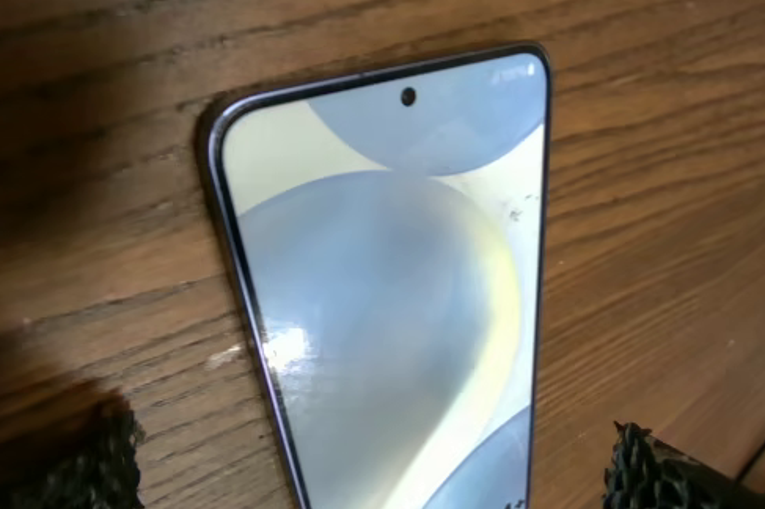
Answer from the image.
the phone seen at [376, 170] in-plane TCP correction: 1 mm right and 48 mm up
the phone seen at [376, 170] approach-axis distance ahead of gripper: 24 mm
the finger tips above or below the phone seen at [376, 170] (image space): below
